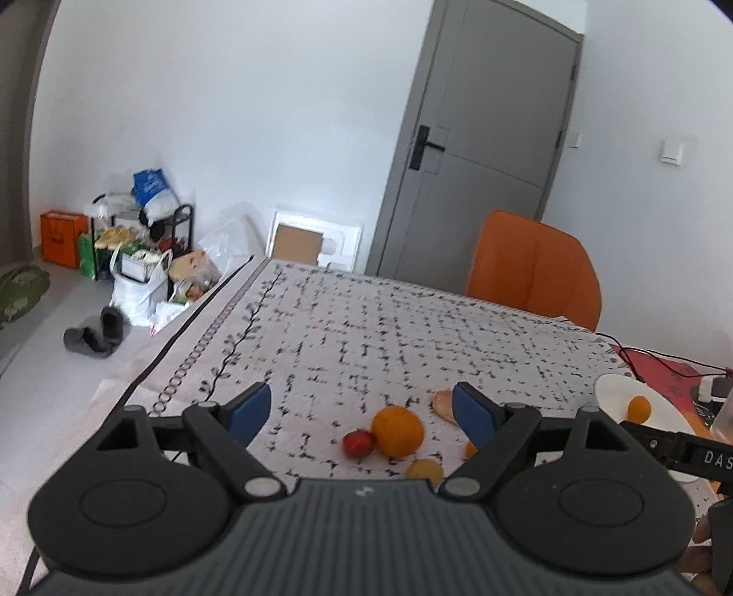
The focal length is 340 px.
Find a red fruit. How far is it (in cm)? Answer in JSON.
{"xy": [357, 444], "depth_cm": 23.0}
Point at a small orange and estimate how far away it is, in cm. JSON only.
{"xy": [398, 431], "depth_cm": 23.6}
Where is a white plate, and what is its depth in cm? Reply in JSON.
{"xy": [614, 392], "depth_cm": 35.4}
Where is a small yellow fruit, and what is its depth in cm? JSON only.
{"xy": [421, 468], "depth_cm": 21.8}
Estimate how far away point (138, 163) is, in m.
1.520
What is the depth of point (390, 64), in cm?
136.2
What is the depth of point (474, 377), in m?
0.362
